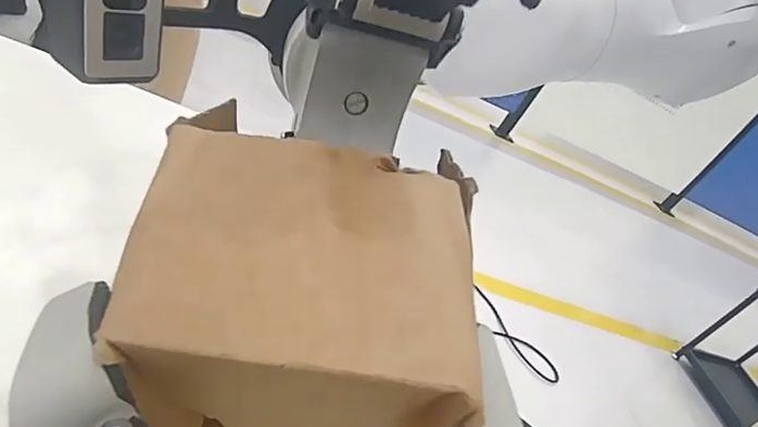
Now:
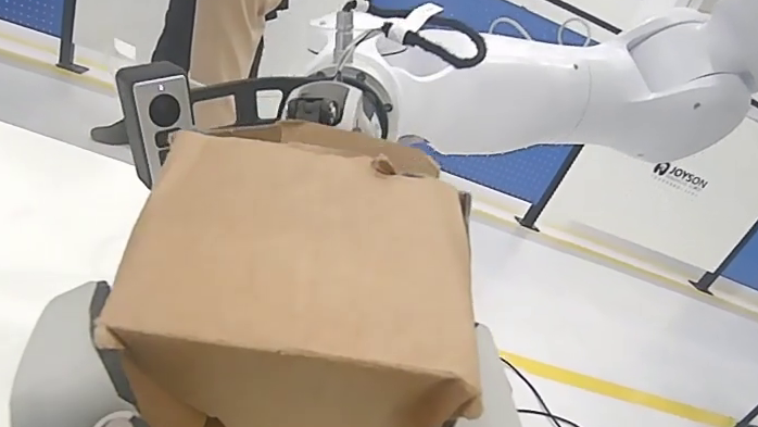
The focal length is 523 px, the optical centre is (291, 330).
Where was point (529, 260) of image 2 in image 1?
[500, 172]
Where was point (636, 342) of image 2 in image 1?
[596, 263]
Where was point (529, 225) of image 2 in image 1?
[503, 135]
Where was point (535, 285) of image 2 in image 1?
[504, 200]
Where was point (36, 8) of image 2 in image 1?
out of view
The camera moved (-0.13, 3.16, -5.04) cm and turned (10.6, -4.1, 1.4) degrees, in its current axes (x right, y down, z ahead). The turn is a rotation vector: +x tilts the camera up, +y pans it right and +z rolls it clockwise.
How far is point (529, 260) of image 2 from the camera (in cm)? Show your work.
In image 1: (500, 172)
Lens distortion: small
Corrected for the turn = (500, 172) rotated by (-10.6, 4.1, -1.4) degrees = (533, 265)
Parallax in y = 265 − 260 = 5 px, too small to triangulate
Depth ≈ 285.9 cm
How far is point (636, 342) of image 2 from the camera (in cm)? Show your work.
In image 1: (596, 263)
Lens distortion: too large to triangulate
Depth ≈ 242.4 cm
